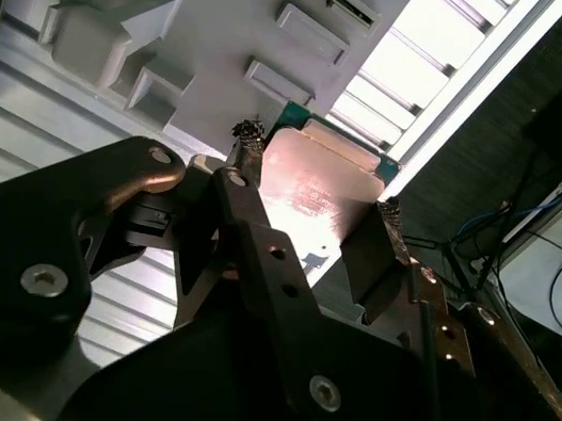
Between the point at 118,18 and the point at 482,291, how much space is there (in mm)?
1152

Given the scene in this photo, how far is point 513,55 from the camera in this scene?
33.5 cm

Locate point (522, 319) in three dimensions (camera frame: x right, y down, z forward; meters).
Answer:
(0.885, 0.400, 1.537)

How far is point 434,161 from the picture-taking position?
1.318 metres

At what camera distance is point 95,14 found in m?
0.199

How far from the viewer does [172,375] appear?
0.202ft

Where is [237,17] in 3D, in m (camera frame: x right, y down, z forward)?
(-0.033, -0.145, 0.318)

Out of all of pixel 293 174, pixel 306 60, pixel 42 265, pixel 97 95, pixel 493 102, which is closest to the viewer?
pixel 42 265

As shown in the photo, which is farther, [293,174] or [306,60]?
[306,60]

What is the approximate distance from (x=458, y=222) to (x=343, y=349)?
1.469 m

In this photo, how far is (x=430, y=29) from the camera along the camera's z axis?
1.071 feet

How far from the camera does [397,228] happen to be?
0.460 feet

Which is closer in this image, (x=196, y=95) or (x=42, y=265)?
(x=42, y=265)

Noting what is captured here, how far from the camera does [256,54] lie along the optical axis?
0.331 metres

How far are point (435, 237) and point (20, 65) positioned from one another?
1352 mm

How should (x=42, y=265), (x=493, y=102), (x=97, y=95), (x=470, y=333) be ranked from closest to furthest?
(x=42, y=265) → (x=470, y=333) → (x=97, y=95) → (x=493, y=102)

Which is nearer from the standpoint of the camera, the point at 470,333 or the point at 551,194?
the point at 470,333

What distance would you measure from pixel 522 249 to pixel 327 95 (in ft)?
3.986

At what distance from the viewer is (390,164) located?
0.141m

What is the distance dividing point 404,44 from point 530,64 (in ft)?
3.430

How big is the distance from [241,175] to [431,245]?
1.347m

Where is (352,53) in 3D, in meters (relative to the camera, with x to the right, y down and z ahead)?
(0.055, -0.122, 0.329)

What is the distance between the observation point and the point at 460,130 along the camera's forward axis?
4.144ft
